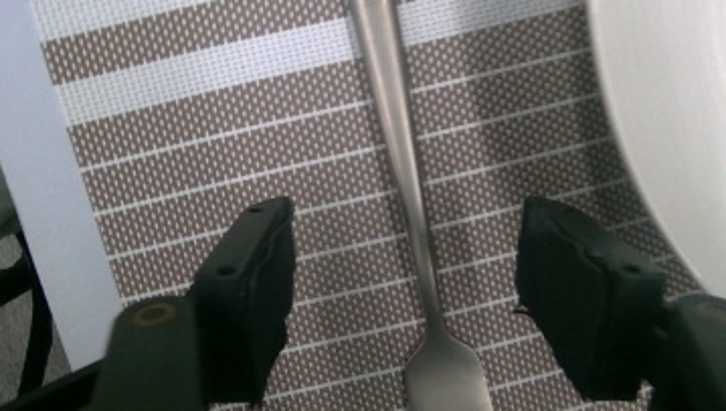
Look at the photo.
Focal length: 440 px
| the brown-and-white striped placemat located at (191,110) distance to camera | 12 cm |
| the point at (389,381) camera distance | 13 cm |
